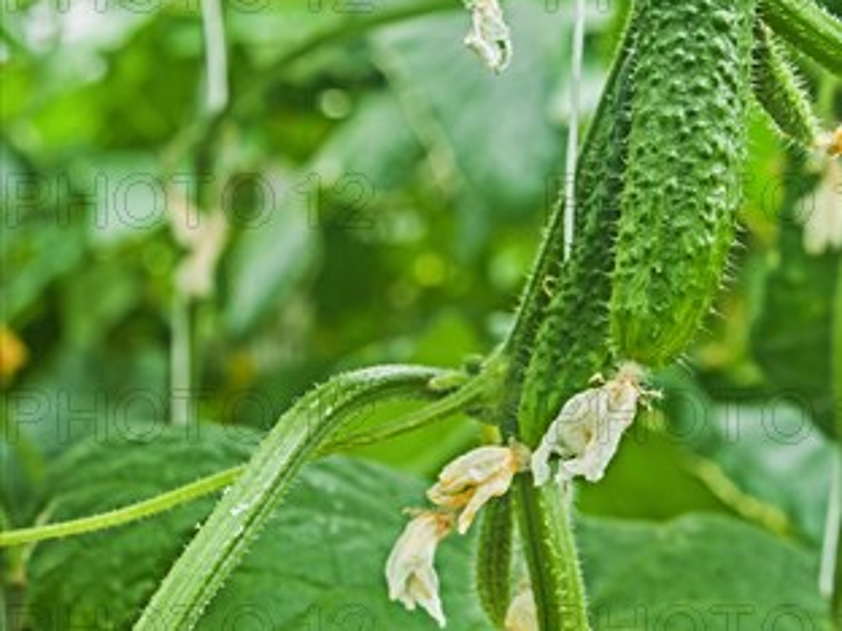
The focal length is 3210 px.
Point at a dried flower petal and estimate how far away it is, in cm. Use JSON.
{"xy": [589, 430], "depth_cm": 61.3}
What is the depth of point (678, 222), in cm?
60.2
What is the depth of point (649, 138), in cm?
61.1
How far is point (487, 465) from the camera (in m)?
0.633
